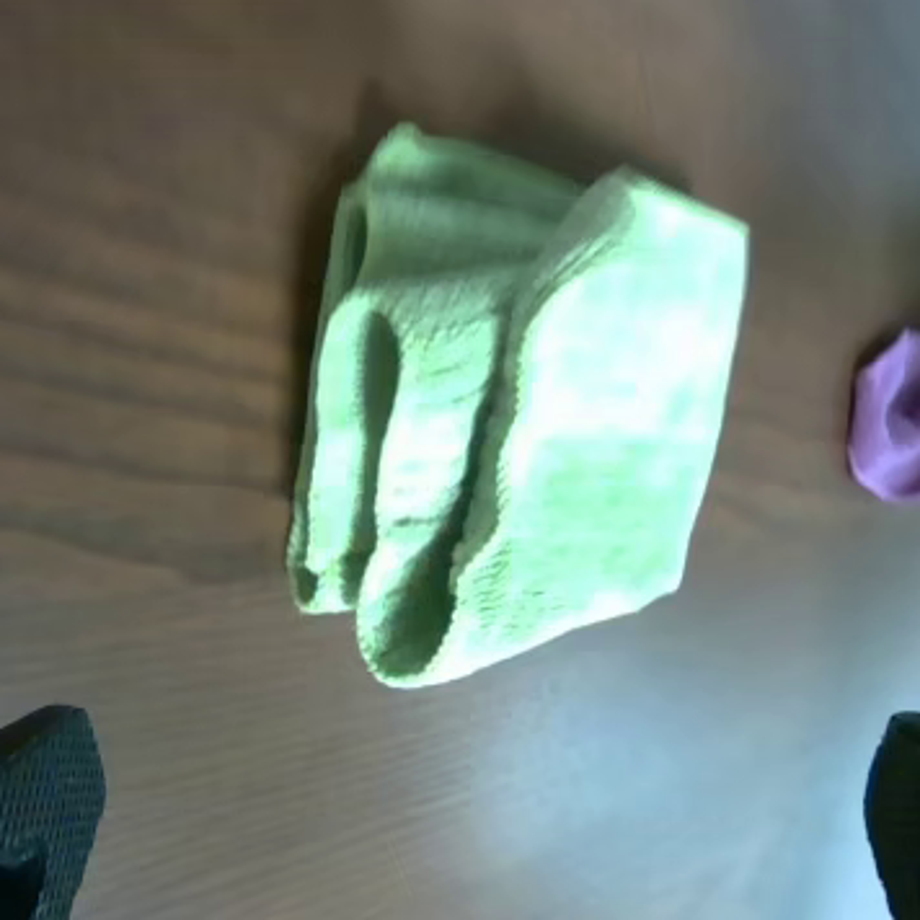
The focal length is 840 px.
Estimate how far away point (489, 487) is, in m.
0.197
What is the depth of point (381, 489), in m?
0.188
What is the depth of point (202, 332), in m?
0.184
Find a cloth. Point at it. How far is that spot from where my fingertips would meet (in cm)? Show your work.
Where the fingertips would meet: at (466, 754), depth ≈ 9.5 cm
Cloth: at (525, 350), depth ≈ 19.0 cm
Ahead = object depth - fingertip depth = 19.0 - 9.5 = 9.5 cm
Right of the fingertips ≈ 1.2 cm
Down from the fingertips ≈ -5.8 cm
Distance = √(ahead² + right² + down²) = √(9.5² + 1.2² + (-5.8)²) = 11.2 cm
